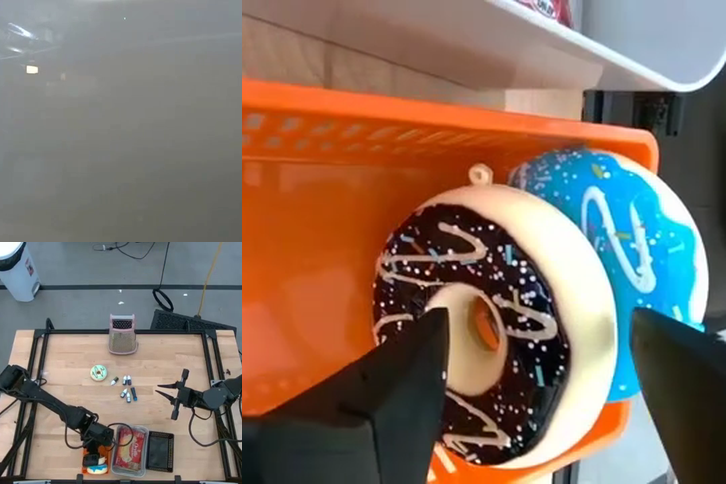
### What's the lateral misalignment of the blue-iced donut seen at (x=643, y=242) relative to the jaws in centimetres?
2.8 cm to the right

### Tell me whether the basket seen at (x=267, y=231) sits left of the fingers.
yes

### How far forward along the approach axis does the blue-iced donut seen at (x=643, y=242) sit relative to the gripper's fingertips in centimetres?
1.1 cm

### Work out how far left or right the chocolate-iced donut seen at (x=522, y=281) is from the claw. Use centimetres.
0.4 cm to the left

